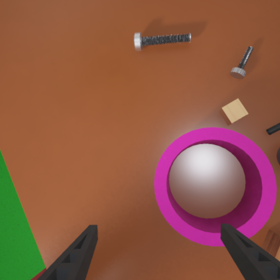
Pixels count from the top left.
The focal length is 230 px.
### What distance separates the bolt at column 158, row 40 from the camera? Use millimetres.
It's roughly 245 mm from the lens.

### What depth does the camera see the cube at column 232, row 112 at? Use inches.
Looks like 8.6 in.

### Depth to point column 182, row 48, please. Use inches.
Estimated at 9.9 in.

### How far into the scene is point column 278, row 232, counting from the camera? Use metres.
0.219 m, roughly.

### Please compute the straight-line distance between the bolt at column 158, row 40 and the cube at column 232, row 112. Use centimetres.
Around 10.9 cm, point to point.

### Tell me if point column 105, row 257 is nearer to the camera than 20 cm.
No

